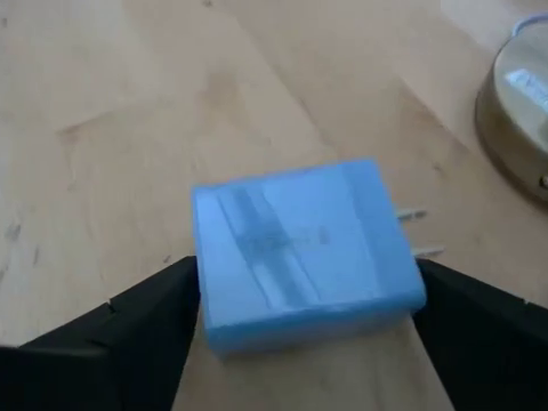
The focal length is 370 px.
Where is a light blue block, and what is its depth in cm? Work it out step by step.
Pixel: (300, 250)
Edges: (198, 273), (406, 239)
Size in the image = √((406 − 198)² + (273 − 239)²) = 211 px
Physical size ≈ 5.1 cm
Distance = focal length × physical size ÷ size in the image = 370 × 5.1 ÷ 211 = 8.9 cm
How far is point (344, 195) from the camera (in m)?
0.10
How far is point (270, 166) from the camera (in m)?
0.14
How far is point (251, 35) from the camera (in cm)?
17.1
